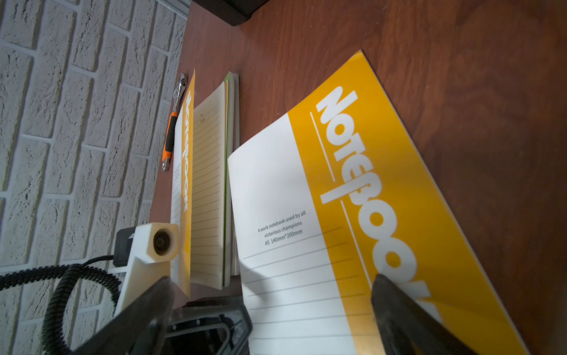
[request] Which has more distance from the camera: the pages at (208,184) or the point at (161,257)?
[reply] The pages at (208,184)
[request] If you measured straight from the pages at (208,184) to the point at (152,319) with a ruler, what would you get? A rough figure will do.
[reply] Roughly 148 millimeters
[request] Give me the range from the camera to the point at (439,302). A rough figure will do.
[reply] Roughly 81 millimeters
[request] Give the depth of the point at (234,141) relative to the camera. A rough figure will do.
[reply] Roughly 216 millimeters
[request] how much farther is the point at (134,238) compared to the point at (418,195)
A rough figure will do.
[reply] Roughly 80 millimeters
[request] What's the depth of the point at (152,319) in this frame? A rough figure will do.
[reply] Roughly 79 millimeters
